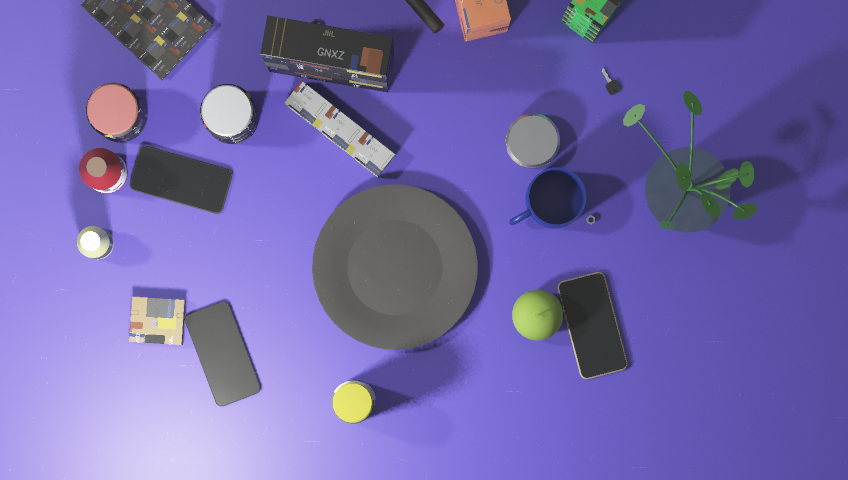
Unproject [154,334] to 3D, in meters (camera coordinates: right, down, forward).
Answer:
(-0.421, 0.148, 4.827)

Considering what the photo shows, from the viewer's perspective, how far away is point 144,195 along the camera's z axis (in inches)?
191.41

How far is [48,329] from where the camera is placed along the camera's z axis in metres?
4.85

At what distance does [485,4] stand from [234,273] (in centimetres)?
59.4

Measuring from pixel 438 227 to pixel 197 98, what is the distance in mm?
431

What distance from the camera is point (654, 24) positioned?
15.992 ft

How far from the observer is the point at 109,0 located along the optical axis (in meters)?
4.85

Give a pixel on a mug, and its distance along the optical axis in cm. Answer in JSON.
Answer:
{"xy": [553, 198], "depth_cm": 486.0}

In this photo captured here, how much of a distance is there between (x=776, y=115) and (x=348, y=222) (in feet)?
2.28

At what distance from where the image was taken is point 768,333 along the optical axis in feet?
15.94

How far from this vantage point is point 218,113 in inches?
185.66

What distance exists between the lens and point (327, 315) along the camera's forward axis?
191.20 inches

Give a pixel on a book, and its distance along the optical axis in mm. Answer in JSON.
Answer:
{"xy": [152, 29], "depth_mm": 4850}

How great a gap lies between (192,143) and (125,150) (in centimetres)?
10.6

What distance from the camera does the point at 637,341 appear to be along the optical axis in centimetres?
485.7

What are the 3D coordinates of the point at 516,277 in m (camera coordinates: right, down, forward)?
(0.145, 0.059, 4.860)
